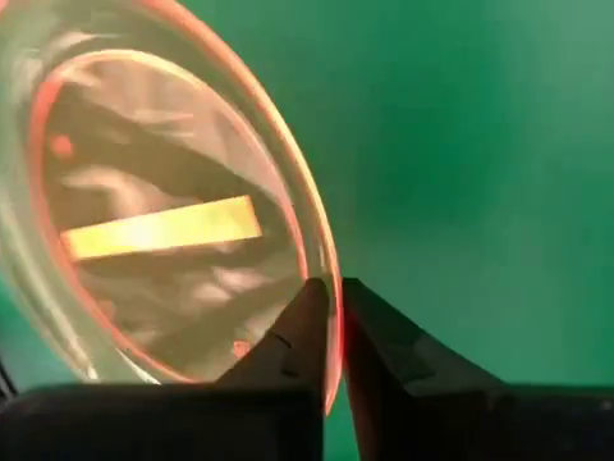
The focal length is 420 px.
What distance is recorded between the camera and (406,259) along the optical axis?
129 millimetres

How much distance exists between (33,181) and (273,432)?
0.537ft

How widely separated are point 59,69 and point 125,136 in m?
0.03

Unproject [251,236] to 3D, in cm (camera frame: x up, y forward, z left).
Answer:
(-0.2, 13.2, 1.8)

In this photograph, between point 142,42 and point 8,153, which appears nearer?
point 142,42

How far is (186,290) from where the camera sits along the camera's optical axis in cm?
14.9

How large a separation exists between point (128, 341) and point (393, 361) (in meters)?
0.14

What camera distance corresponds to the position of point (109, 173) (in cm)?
14.0

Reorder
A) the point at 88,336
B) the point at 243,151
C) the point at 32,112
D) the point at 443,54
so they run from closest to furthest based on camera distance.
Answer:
the point at 443,54
the point at 243,151
the point at 32,112
the point at 88,336

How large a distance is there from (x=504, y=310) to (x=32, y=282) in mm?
192

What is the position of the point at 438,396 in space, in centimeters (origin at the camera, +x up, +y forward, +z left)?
(-2.1, 5.3, -1.6)

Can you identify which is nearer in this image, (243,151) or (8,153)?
(243,151)

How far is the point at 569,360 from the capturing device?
5.01 inches

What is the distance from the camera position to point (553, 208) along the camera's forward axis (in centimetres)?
11.1

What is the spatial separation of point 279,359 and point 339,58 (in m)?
0.08

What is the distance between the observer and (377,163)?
0.386 ft

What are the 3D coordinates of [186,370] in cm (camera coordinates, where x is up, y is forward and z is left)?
(-5.5, 16.3, 4.8)

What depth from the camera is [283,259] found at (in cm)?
13.1

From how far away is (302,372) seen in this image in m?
0.06

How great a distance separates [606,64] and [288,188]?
82 millimetres

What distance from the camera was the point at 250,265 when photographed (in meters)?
0.14

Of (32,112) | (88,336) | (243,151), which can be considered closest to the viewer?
(243,151)

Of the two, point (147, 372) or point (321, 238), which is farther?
point (147, 372)
